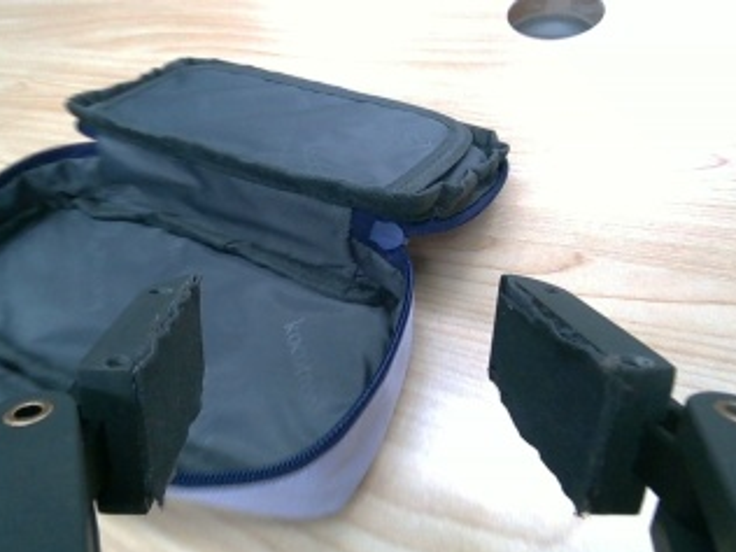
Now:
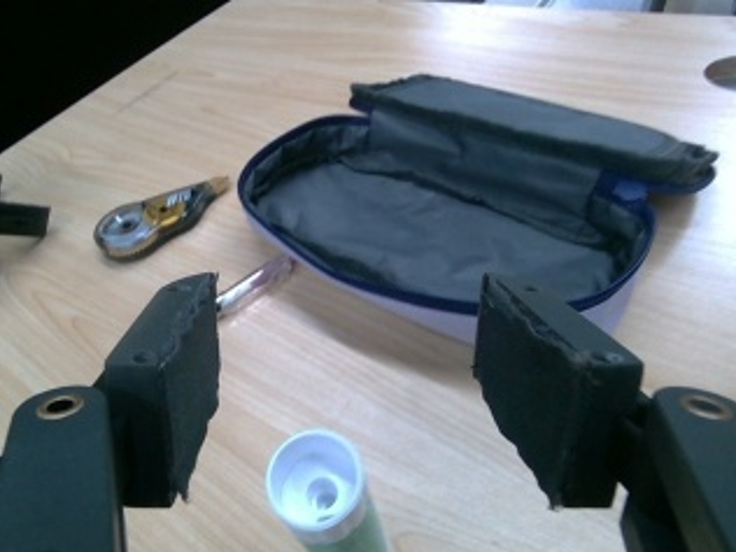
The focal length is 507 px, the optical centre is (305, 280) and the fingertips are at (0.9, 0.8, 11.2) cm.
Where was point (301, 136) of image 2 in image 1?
[2, 189]
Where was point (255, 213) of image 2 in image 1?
out of view
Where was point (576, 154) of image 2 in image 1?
[317, 192]
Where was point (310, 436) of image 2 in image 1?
out of view
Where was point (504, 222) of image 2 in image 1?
[265, 278]
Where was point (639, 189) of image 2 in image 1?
[396, 234]
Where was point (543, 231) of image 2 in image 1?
[310, 288]
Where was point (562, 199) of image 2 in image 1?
[322, 244]
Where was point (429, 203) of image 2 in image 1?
[175, 260]
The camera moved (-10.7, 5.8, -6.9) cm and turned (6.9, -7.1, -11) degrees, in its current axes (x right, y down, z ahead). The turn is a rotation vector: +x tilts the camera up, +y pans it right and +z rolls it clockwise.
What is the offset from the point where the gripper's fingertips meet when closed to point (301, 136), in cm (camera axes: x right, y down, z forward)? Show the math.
Match in image 1: (2, 189)
Lens distortion: small
With the camera's turn undone = (2, 189) rotated by (-6.9, 7.1, 11) degrees = (101, 208)
Parallax in x = 101 - 301 = -200 px
Pixels from centre = 101 - 305 = -204 px
Depth = (focal length · move right - pixels from centre · move ahead) / parallax = (507 · (-10.7) - (-204) · (-6.9)) / (-200) = (-5424.9 - 1407.6) / (-200) = -6832.5 / (-200) = 34.2 cm
Right of the camera = (x - centre x) · depth / focal length = (301 - 305) · 34.2 / 507 = -0.3 cm
Down from the camera = (y - centre y) · depth / focal length = (136 - 280) · 34.2 / 507 = -9.7 cm
From the fingertips = (right, down, depth) - fingertips = (-0.3, -9.7, 34.2) - (0.9, 0.8, 11.2) = (-1.2, -10.5, 23.0) cm
Between the fingers? no
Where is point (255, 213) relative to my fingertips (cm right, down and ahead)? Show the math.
Match in image 1: out of view, so can't triangulate
Depth by eye ≈ 28.9 cm
Right of the camera = (x - centre x) · depth / focal length = (255 - 305) · 28.9 / 507 = -2.9 cm
Down from the camera = (y - centre y) · depth / focal length = (213 - 280) · 28.9 / 507 = -3.8 cm
From the fingertips = (right, down, depth) - fingertips = (-2.9, -3.8, 28.9) - (0.9, 0.8, 11.2) = (-3.8, -4.6, 17.7) cm
Between the fingers? no
